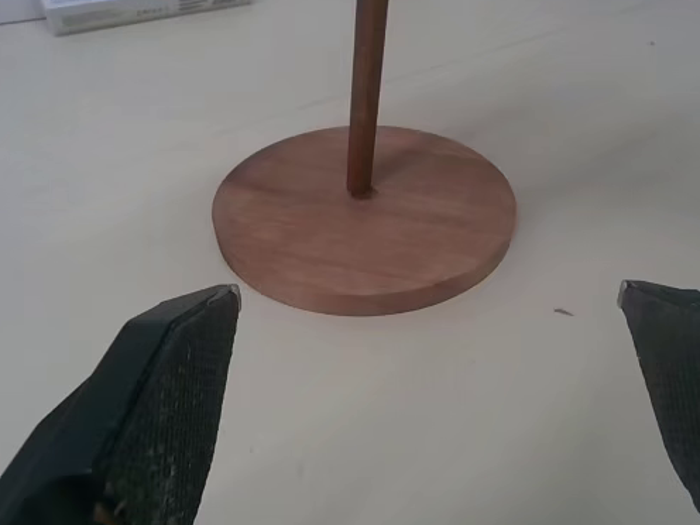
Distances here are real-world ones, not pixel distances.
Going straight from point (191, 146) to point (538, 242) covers 19.2 cm.
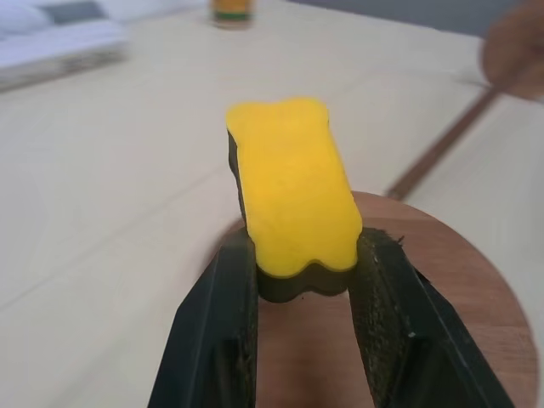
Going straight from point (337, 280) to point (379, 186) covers 13.6 cm.
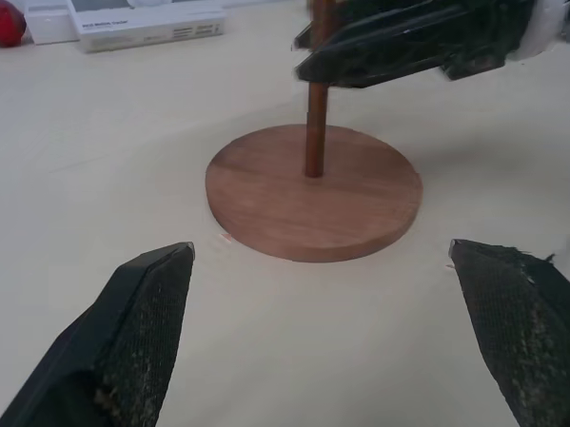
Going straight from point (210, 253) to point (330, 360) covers 8.4 cm.
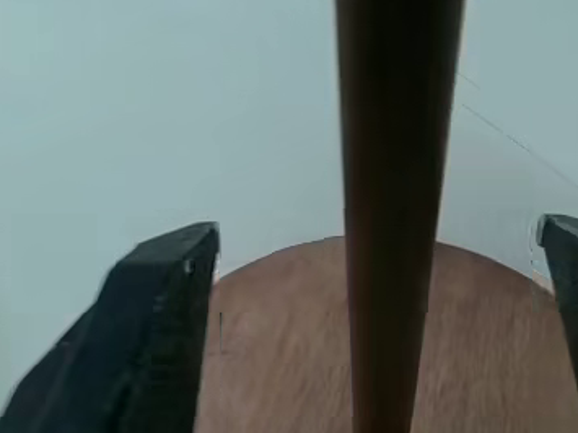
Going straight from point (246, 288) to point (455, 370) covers 6.0 cm.
